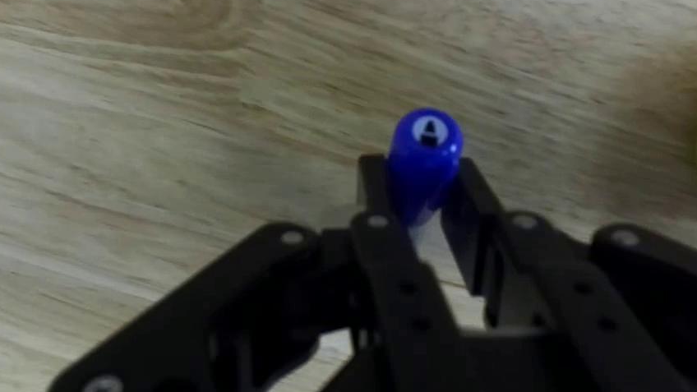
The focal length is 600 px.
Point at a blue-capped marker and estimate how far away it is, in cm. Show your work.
Position in the image: (423, 157)
Edges: (387, 159), (454, 177)
Span in the image = √((454 − 387)² + (177 − 159)²) = 69 px
True span ≈ 1.8 cm
Distance = focal length × true span ÷ span in the image = 600 × 1.8 ÷ 69 = 15.7 cm
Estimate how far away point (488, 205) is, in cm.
13.8
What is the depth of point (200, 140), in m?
0.236
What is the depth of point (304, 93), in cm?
22.9
